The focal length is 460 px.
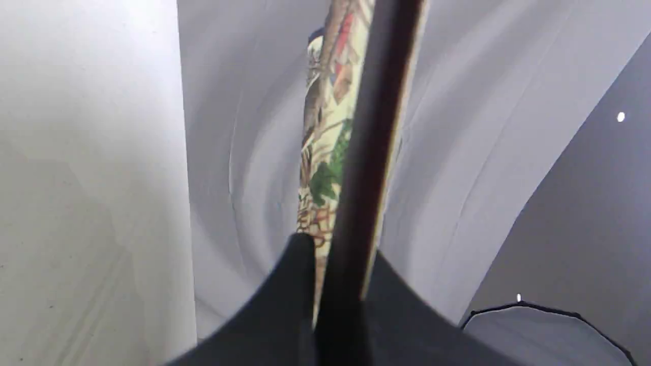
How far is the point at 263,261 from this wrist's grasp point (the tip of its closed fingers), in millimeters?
1405

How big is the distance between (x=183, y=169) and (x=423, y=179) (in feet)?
3.65

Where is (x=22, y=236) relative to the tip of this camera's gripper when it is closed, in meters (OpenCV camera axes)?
(-0.114, 0.001, 0.052)

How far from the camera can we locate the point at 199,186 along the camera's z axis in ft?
4.50

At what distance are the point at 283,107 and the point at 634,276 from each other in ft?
7.54

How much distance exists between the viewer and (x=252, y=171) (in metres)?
1.36

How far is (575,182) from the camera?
2.54 meters

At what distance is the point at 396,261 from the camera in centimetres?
153.3

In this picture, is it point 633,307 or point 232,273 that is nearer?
point 232,273

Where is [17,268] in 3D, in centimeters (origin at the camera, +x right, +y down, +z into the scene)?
(-11.3, 4.2, 17.2)

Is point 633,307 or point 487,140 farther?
point 633,307

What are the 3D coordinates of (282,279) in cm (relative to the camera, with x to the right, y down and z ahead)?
(-0.8, 2.4, 9.1)

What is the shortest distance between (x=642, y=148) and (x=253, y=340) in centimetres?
309.3

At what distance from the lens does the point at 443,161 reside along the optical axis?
1.38 m

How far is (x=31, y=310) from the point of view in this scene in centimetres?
18.6

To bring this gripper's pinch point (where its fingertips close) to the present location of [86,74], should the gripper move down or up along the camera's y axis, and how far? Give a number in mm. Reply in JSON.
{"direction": "up", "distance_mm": 66}

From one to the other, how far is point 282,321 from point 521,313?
6.571 feet

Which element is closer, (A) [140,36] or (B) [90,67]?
(B) [90,67]

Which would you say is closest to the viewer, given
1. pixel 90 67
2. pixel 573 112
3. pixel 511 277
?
pixel 90 67

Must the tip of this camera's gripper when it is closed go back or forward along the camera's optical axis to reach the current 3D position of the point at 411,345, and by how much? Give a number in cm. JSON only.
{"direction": "back", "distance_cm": 5.4}

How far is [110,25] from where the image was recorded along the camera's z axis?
8.86 inches

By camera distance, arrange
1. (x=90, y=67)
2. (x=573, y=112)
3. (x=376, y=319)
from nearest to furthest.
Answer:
1. (x=376, y=319)
2. (x=90, y=67)
3. (x=573, y=112)

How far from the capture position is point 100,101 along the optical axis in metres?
0.22

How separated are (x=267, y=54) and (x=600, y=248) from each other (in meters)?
2.26

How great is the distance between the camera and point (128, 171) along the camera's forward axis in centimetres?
26.8

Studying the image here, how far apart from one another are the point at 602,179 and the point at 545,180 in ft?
4.38

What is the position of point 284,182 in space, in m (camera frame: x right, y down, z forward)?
(-0.107, 0.078, 1.376)
